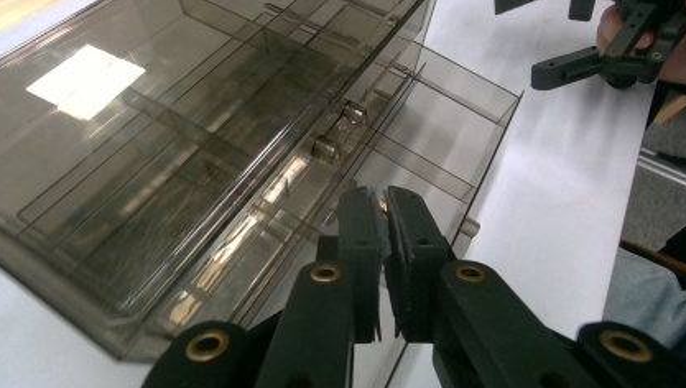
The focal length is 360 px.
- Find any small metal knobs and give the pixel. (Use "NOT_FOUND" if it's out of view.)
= [324, 148]
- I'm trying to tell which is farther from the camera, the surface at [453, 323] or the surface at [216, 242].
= surface at [216, 242]
